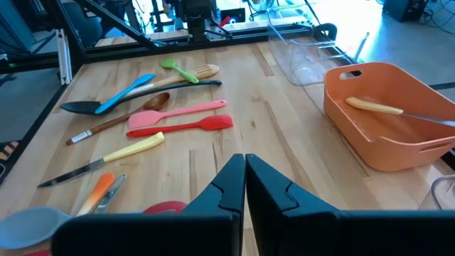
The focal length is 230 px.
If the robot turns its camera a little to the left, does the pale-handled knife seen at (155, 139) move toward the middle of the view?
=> yes
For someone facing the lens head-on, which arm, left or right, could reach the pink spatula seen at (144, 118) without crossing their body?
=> right
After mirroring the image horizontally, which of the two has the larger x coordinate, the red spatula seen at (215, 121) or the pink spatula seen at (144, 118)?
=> the pink spatula
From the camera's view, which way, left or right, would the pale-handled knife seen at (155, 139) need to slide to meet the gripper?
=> right
